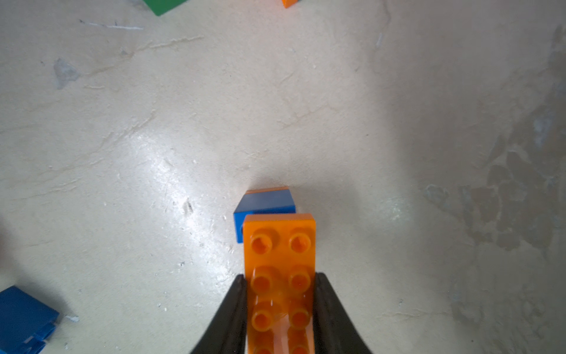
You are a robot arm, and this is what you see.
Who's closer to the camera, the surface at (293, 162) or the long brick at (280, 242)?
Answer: the long brick at (280, 242)
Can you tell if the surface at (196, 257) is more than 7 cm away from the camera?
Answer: yes
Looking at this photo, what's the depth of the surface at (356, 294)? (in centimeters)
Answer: 16.1 cm
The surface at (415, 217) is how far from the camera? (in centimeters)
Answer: 15.6 cm
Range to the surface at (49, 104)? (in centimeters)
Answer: 13.5 cm
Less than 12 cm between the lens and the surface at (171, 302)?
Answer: no
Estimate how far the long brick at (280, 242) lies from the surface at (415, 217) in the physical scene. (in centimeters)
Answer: 12.2 cm
